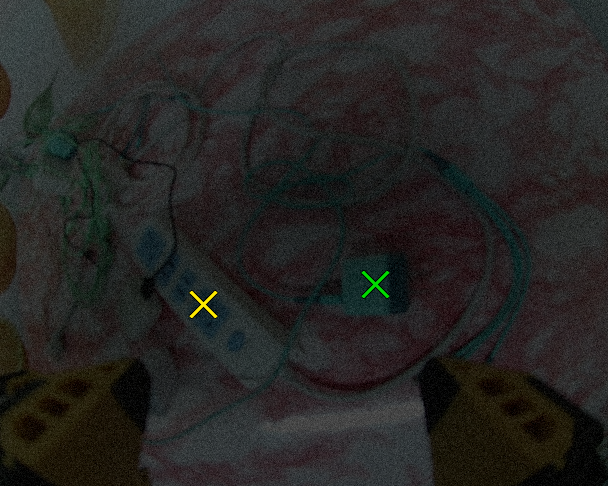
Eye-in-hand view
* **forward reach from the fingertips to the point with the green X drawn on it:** 0.10 meters
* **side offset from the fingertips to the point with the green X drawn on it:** 0.06 meters to the right
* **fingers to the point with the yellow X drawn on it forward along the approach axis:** 0.13 meters
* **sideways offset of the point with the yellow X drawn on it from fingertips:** 0.07 meters to the left
